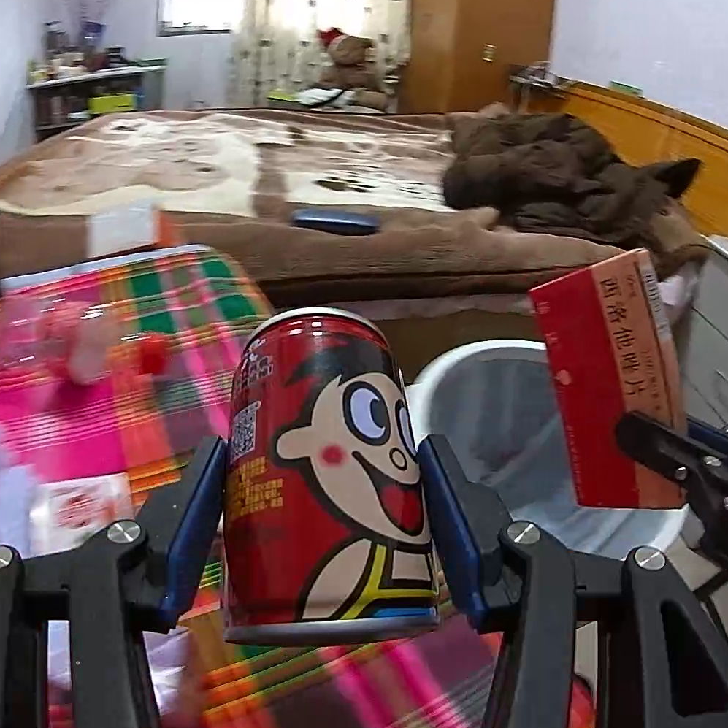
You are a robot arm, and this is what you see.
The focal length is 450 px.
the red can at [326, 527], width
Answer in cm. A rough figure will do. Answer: 4
